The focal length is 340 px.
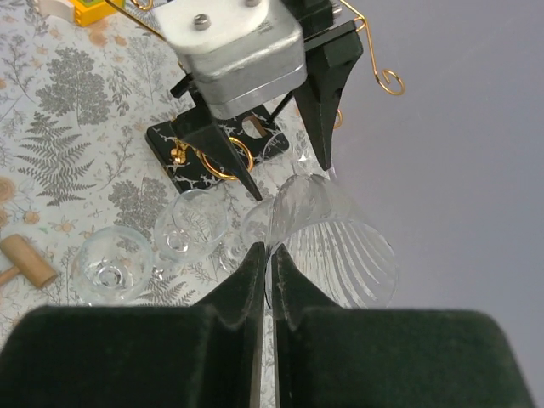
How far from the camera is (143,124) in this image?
23.04 inches

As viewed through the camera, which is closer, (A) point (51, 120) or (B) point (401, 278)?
(A) point (51, 120)

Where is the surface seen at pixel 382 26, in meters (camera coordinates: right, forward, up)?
(0.215, 0.648, 0.354)

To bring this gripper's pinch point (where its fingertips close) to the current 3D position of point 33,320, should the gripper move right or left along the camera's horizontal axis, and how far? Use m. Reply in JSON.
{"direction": "left", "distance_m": 0.023}

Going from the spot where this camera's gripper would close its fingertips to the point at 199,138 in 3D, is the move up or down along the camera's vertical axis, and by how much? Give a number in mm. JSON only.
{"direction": "up", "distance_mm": 60}

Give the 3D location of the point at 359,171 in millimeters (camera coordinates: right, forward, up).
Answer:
(183, 699, 76)

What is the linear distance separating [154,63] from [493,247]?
26.12 inches

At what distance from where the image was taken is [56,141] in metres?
0.51

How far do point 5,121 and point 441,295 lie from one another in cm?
72.0

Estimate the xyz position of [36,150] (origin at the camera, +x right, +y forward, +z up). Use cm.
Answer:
(-34.8, 48.7, 8.5)

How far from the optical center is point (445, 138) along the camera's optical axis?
0.54 metres

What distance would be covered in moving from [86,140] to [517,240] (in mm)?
651

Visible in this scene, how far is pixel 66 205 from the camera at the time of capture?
1.575ft

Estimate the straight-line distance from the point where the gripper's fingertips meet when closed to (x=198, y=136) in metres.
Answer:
0.09

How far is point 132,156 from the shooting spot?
55.4cm

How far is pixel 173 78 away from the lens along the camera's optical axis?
2.140 ft

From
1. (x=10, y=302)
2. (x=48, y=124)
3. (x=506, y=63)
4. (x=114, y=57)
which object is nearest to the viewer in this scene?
(x=10, y=302)

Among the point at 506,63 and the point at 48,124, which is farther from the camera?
the point at 48,124

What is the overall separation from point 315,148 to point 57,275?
38.1cm

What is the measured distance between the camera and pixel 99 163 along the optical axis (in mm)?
525

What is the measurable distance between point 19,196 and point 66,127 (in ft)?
0.43

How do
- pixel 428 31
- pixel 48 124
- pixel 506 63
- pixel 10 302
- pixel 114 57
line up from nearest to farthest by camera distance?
pixel 10 302, pixel 506 63, pixel 48 124, pixel 428 31, pixel 114 57

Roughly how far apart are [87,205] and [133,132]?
15.3cm

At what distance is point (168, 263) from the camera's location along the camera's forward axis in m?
0.52

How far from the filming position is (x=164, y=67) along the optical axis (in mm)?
651

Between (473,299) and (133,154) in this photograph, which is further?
(133,154)

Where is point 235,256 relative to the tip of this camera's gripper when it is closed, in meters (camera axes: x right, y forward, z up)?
(-0.063, 0.428, -0.065)
